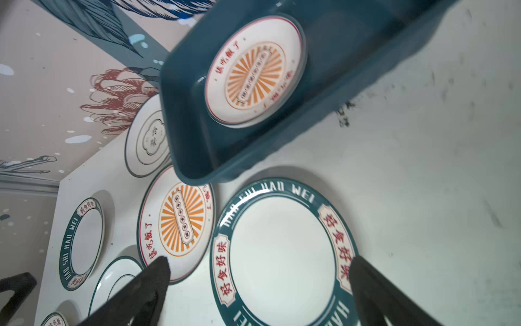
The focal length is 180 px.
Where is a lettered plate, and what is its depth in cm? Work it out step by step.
Location: (283, 248)
Endpoints: (210, 252), (357, 251)
Size in the image = √((357 − 210)² + (252 − 251)²) = 147 px
Actual size ≈ 18.0 cm
Depth = focal length × actual size / size in the image = 180 × 18.0 / 147 = 22.0 cm
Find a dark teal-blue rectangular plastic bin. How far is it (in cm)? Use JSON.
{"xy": [362, 36], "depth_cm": 23.4}
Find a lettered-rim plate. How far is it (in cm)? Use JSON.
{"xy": [71, 280], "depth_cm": 40.0}
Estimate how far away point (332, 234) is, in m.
0.20
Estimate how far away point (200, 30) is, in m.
0.30
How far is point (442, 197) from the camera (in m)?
0.17
